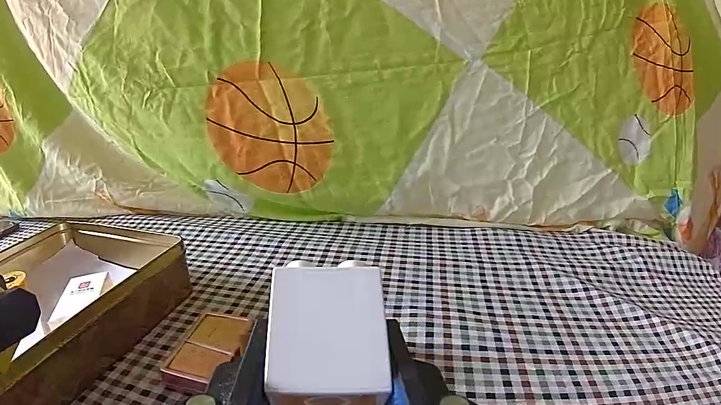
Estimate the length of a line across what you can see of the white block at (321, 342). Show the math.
Real size ≈ 3.0 cm
Edge pixels: (268, 343), (387, 342)
Size in the image = √((387 - 268)² + (343 - 342)²) = 119 px
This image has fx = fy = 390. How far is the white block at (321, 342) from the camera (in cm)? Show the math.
Distance = focal length · real size / size in the image = 390 · 3.0 / 119 = 9.8 cm
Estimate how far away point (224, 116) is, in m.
0.440
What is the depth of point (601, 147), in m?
0.400
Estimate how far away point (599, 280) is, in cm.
33.4
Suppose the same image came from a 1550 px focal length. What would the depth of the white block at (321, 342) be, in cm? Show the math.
Distance = focal length · real size / size in the image = 1550 · 3.0 / 119 = 39.1 cm
